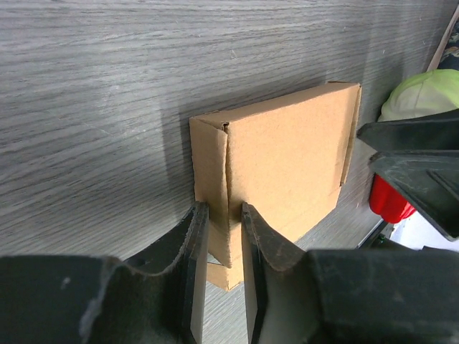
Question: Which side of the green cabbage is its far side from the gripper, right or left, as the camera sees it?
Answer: right

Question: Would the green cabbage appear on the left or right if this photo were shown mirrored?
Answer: left

